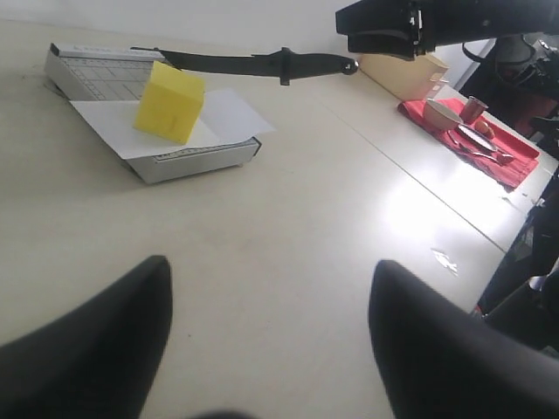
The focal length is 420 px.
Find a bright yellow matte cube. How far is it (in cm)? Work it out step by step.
Position in the image: (171, 102)
Edges: (160, 135), (182, 72)
Size in pixels = sqrt((182 - 160)^2 + (135 - 72)^2) = 67 px
Actual size ≈ 7.8 cm
Depth = focal length * actual size / size in pixels = 420 * 7.8 / 67 = 48.9 cm
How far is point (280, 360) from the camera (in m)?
0.370
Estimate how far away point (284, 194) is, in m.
0.583
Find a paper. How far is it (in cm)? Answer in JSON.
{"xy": [231, 124], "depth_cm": 57.2}
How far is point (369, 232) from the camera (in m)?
0.608
